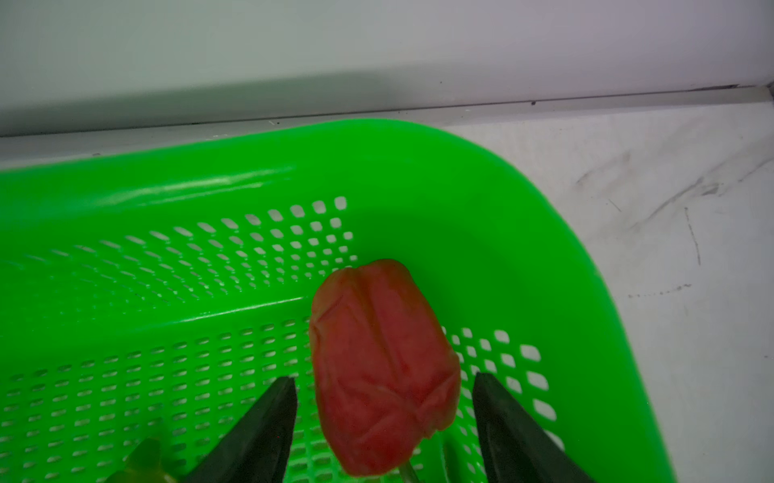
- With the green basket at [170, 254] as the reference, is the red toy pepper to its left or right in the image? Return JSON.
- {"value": "right"}
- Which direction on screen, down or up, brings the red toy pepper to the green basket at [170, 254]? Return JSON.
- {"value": "up"}
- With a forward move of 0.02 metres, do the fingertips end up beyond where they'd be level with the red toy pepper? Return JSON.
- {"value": true}
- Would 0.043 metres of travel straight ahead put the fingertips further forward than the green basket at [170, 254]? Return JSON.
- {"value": true}
